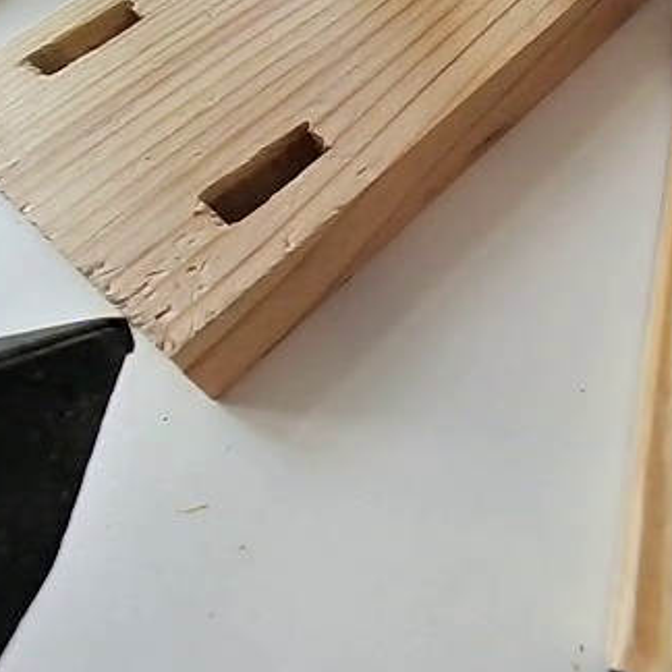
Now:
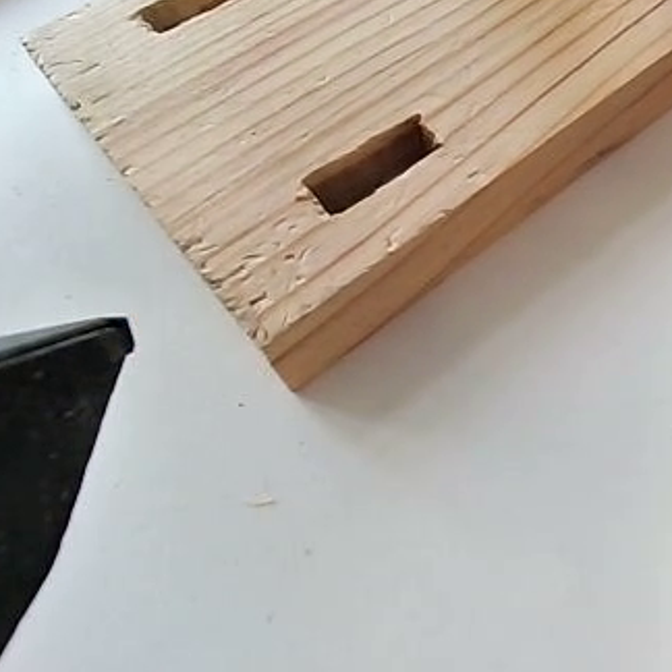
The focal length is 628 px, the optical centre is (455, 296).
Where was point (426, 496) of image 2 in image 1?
[351, 478]
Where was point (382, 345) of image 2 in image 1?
[298, 344]
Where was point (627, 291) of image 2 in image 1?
[524, 262]
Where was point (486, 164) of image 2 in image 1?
[374, 160]
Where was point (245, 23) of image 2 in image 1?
[133, 56]
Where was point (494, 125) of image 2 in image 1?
[379, 123]
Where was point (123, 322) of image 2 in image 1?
on the gripper
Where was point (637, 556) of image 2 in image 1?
[553, 501]
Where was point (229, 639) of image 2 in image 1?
[170, 642]
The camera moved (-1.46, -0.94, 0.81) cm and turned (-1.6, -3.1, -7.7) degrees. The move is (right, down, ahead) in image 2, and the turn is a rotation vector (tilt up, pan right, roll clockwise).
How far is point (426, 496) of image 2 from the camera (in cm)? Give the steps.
In image 1: (351, 478)
Lens distortion: small
Corrected for the turn = (351, 478) rotated by (1.6, 3.1, 7.7) degrees = (364, 445)
Shift in x = 364 - 426 = -62 px
Pixels from centre = 364 - 455 = -91 px
Depth = (focal length * move right - pixels from centre * move ahead) / shift = (628 * (-1.46) - (-91) * 0.81) / (-62) = (-916.88 - (-73.71)) / (-62) = -843.17 / (-62) = 13.6 cm
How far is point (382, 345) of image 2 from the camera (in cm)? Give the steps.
In image 1: (298, 344)
Lens distortion: small
Corrected for the turn = (298, 344) rotated by (1.6, 3.1, 7.7) degrees = (330, 307)
Shift in x = 330 - 382 = -52 px
Pixels from centre = 330 - 455 = -125 px
Depth = (focal length * move right - pixels from centre * move ahead) / shift = (628 * (-1.46) - (-125) * 0.81) / (-52) = (-916.88 - (-101.25)) / (-52) = -815.63 / (-52) = 15.7 cm
